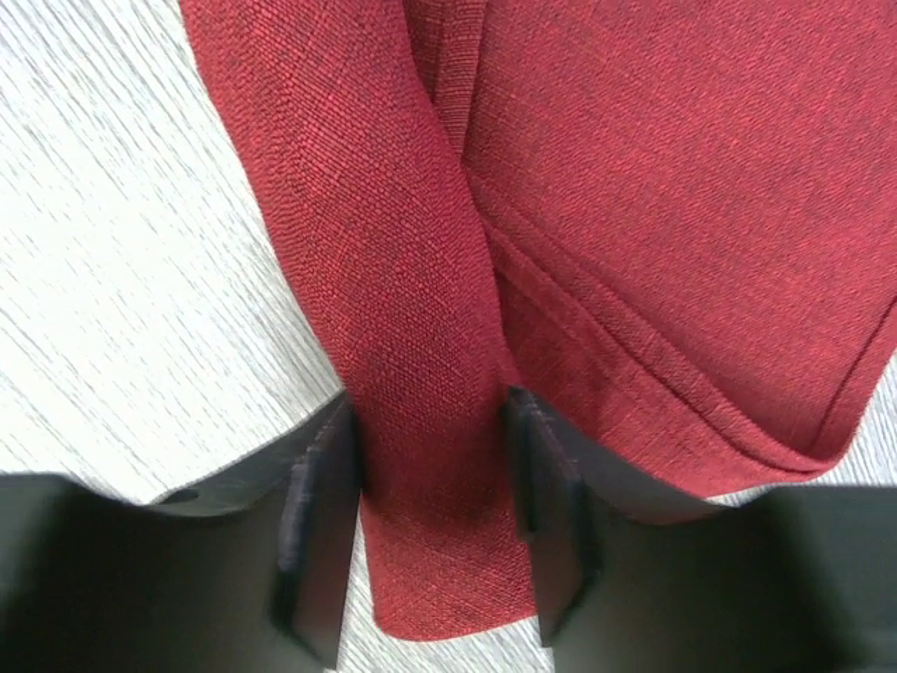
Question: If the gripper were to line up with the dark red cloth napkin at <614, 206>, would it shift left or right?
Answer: With respect to the fingers, the dark red cloth napkin at <614, 206> is located on the right.

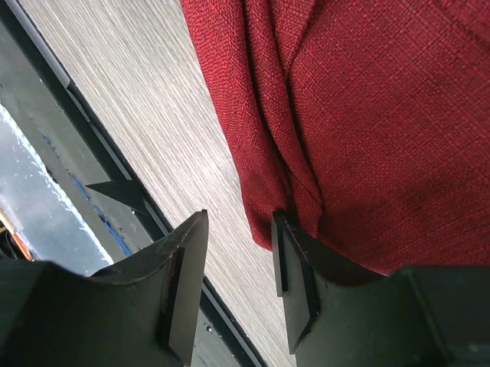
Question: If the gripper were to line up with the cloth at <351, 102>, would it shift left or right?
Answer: With respect to the fingers, the cloth at <351, 102> is located on the right.

